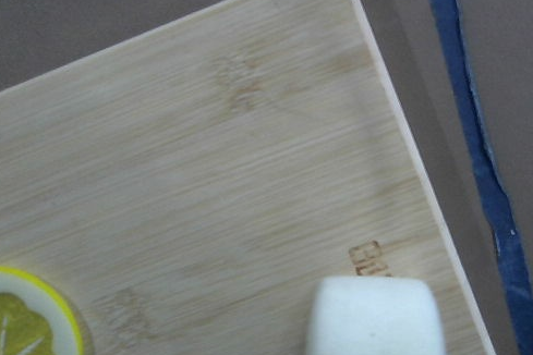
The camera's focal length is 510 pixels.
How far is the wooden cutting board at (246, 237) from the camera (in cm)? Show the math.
Real size ≈ 13.1 cm
Edges: (42, 315), (424, 170)
Size in pixels = sqrt((424 - 42)^2 + (315 - 170)^2) = 409 px
Depth = focal length * real size / size in pixels = 510 * 13.1 / 409 = 16.3 cm
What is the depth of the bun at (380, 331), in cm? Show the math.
Real size ≈ 3.6 cm
Edges: (309, 331), (443, 331)
Size in pixels = 443 - 309 = 134 px
Depth = focal length * real size / size in pixels = 510 * 3.6 / 134 = 13.7 cm
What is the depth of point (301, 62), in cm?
15.9
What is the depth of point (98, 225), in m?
0.162
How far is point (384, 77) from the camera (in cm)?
16.0
